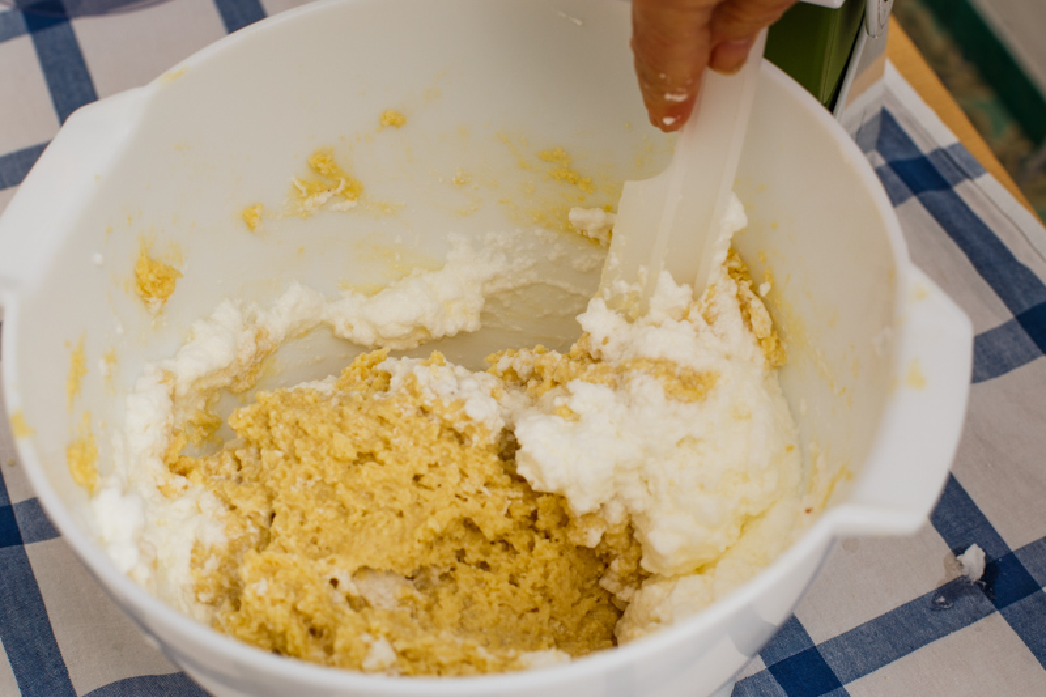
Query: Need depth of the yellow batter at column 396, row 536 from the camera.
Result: 16.2 inches
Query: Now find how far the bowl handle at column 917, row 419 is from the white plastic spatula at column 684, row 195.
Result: 4.6 inches
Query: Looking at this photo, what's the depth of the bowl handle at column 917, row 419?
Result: 13.7 inches
